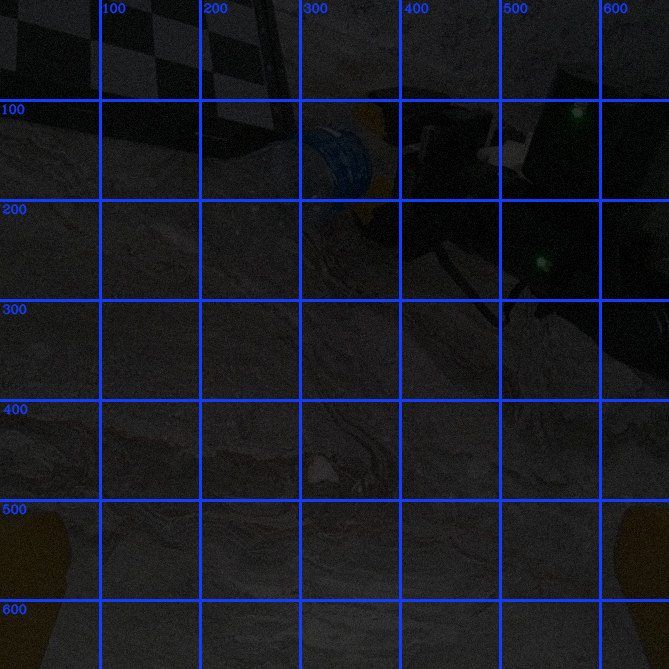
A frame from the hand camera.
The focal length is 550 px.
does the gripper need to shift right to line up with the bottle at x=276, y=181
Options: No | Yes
No
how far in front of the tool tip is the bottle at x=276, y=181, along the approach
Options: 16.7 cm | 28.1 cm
28.1 cm
